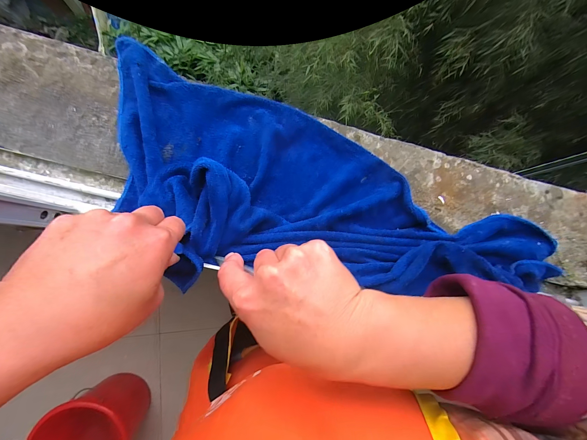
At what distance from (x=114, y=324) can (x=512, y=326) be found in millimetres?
231

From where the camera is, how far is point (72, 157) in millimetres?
261

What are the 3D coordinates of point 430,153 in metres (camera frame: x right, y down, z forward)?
(0.173, -0.084, 0.321)

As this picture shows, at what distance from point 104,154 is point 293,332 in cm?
26.7

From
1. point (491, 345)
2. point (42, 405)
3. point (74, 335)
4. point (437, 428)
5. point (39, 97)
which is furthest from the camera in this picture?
point (42, 405)

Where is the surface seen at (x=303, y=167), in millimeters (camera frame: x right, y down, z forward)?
(11, -60, 291)

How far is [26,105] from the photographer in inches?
10.22

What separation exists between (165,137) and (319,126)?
0.169 meters

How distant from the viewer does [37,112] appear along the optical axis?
0.261 m

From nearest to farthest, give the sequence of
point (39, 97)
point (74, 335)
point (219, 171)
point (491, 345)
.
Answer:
point (74, 335) → point (491, 345) → point (219, 171) → point (39, 97)

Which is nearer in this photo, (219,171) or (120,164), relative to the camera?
(219,171)

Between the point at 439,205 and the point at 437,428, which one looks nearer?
the point at 437,428

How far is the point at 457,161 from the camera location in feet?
1.059

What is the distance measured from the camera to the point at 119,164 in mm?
266

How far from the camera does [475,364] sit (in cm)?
14.9

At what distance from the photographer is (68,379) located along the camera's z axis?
3.489 ft

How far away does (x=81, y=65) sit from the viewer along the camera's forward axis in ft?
0.882

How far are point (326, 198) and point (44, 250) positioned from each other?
0.766ft

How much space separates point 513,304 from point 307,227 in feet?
0.566

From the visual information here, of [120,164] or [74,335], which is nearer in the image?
[74,335]

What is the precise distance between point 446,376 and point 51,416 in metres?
1.245

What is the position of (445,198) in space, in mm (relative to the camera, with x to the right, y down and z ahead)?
(189, -27, 315)

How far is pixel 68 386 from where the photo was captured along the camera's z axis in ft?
3.487
